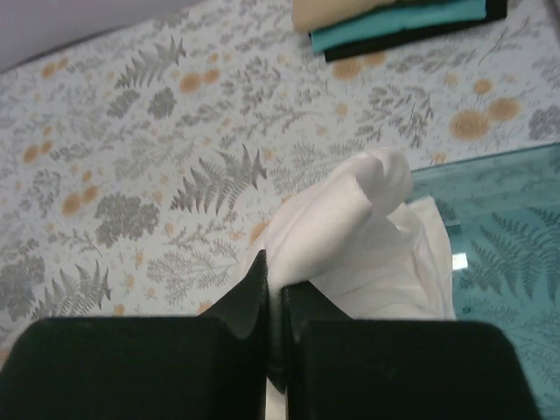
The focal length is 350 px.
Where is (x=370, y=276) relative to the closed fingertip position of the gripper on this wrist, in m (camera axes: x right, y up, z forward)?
(0.039, -0.007, -0.005)

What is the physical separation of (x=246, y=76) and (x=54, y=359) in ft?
1.824

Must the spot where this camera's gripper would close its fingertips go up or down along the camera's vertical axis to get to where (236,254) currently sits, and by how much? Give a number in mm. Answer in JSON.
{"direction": "down", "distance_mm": 33}

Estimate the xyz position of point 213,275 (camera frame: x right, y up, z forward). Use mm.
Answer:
(-87, -80, 451)

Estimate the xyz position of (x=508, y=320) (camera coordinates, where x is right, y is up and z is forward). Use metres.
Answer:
(0.222, -0.104, 0.331)

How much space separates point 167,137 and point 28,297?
0.340m

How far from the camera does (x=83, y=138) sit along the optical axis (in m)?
0.620

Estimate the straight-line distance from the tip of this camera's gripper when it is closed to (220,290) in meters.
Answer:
0.311

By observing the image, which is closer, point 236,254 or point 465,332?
point 465,332

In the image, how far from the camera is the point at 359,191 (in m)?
0.109

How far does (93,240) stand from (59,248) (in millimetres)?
71

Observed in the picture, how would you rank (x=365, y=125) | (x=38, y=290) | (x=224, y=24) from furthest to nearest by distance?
1. (x=224, y=24)
2. (x=38, y=290)
3. (x=365, y=125)

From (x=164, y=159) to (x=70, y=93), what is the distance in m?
0.310

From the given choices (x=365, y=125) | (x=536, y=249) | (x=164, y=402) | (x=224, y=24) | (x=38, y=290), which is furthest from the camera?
(x=224, y=24)

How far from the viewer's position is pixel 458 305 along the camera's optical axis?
0.348m

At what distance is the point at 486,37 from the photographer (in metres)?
0.428

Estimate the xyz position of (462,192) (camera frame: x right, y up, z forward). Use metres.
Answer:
(0.203, 0.023, 0.380)

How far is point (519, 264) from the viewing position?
34.2 centimetres

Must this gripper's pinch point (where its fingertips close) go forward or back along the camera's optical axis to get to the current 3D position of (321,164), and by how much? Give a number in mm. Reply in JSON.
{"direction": "forward", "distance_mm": 300}

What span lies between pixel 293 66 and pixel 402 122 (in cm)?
18.9

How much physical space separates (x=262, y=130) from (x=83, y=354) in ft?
1.585

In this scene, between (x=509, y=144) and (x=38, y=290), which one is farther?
(x=38, y=290)

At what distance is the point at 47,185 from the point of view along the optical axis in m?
0.613

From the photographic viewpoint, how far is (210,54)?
1.898ft

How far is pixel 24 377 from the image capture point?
1.20 inches

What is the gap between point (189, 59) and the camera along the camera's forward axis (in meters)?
0.592

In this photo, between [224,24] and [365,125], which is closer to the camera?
[365,125]
